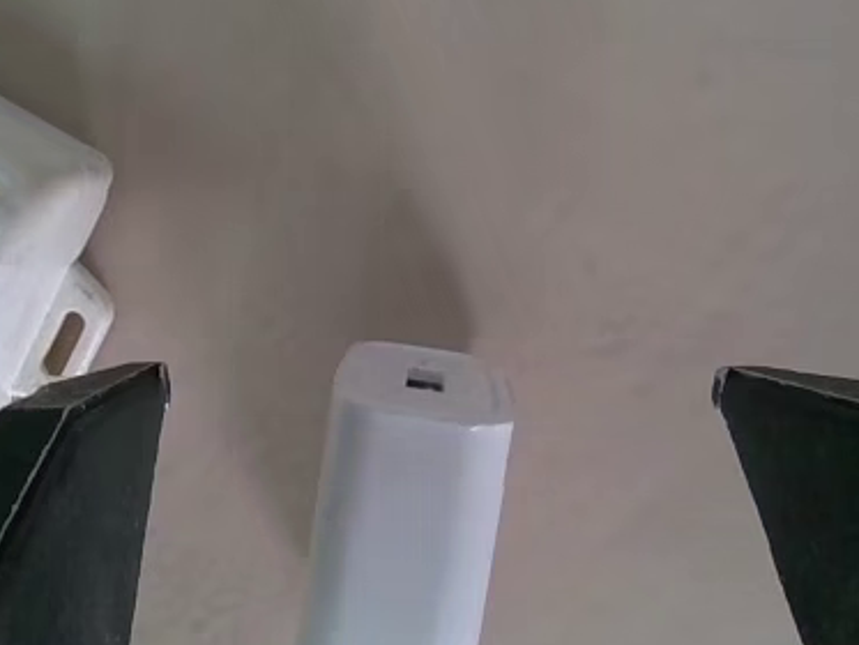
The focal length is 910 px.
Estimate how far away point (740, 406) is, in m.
0.10
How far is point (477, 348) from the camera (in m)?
0.14
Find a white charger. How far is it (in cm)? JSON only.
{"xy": [404, 554], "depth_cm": 11.4}
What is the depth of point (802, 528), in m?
0.09
